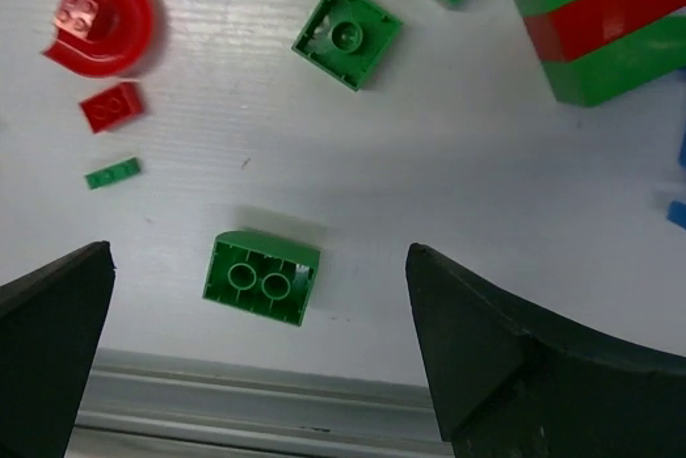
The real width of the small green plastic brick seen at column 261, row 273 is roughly 0.05 m.
